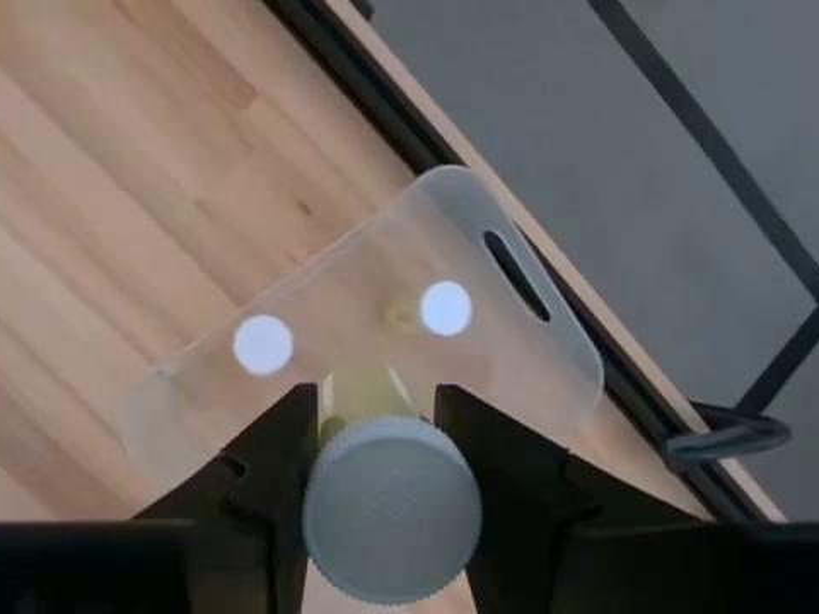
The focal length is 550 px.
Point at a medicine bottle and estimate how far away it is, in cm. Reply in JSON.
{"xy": [389, 495], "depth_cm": 7.7}
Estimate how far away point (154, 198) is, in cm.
30.4
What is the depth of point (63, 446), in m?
0.291
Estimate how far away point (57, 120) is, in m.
0.294
